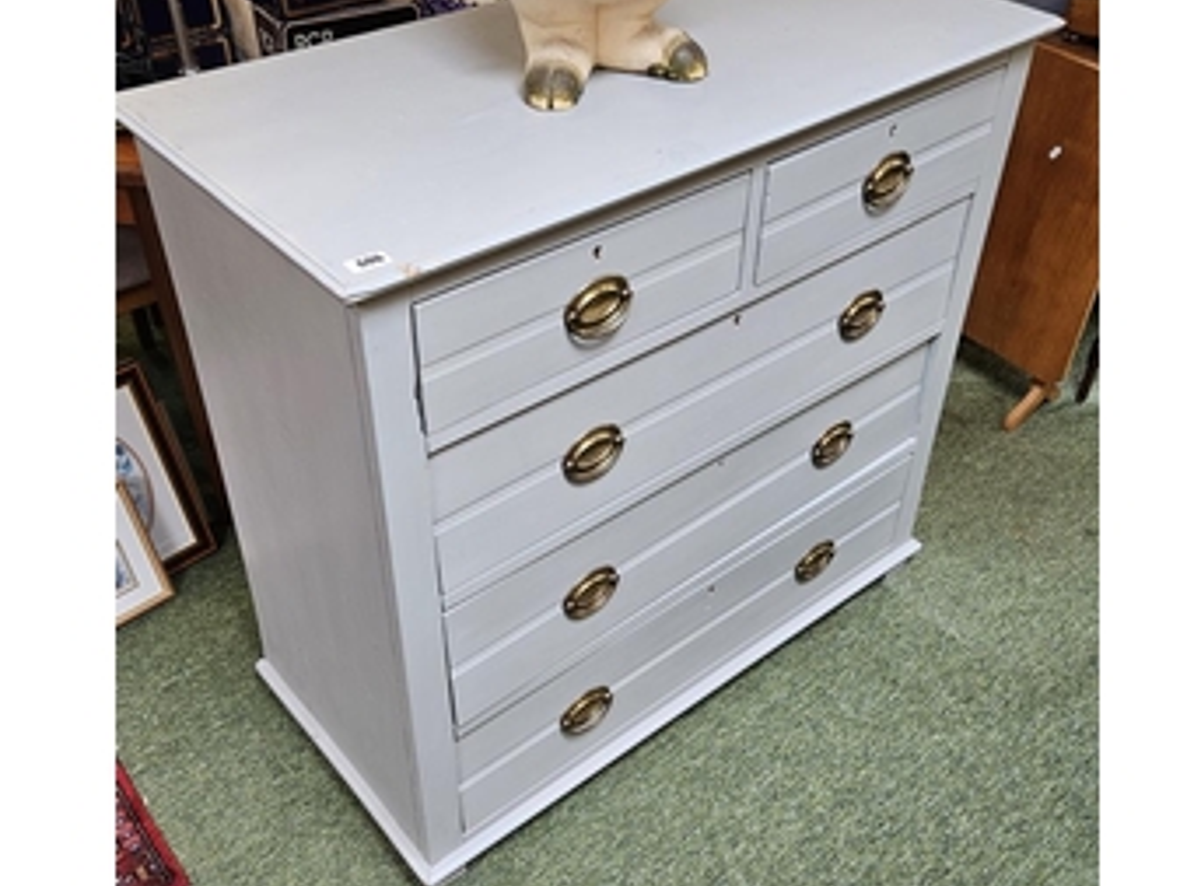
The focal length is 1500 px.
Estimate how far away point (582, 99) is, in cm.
159.1
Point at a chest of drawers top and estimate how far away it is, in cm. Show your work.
Position in the image: (474, 141)
Edges: (187, 176), (1048, 15)
Size in pixels = √((1048 - 187)² + (176 - 15)²) = 876 px
Physical size ≈ 91.0 cm
Depth = focal length · physical size / size in pixels = 1500 · 91.0 / 876 = 155.8 cm
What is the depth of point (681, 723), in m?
2.110
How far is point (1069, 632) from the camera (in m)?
2.298
